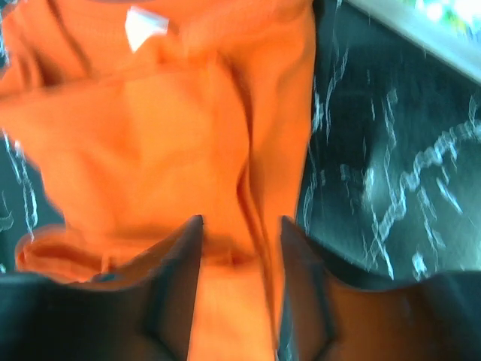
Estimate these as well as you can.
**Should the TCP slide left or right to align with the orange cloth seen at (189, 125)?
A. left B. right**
A. left

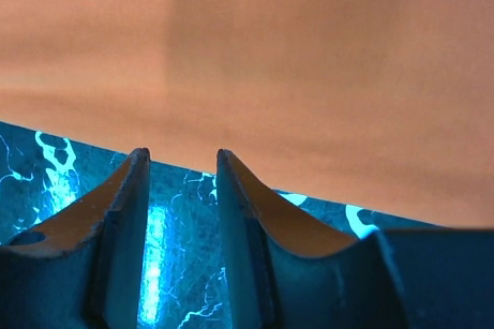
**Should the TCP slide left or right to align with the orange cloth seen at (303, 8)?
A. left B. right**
B. right

